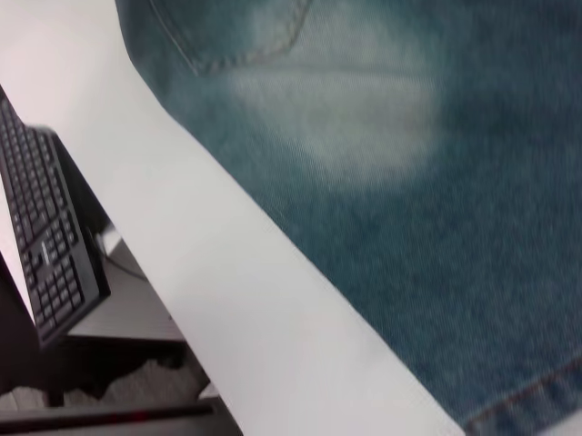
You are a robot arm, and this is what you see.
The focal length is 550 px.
more remote of point 127,18 and the black keyboard seen at 45,236: The black keyboard seen at 45,236
point 31,355 depth estimate: 784mm
point 267,98 ↔ the black keyboard seen at 45,236 distance: 556mm
point 96,175 depth estimate: 405mm
distance camera to point 88,341: 815mm
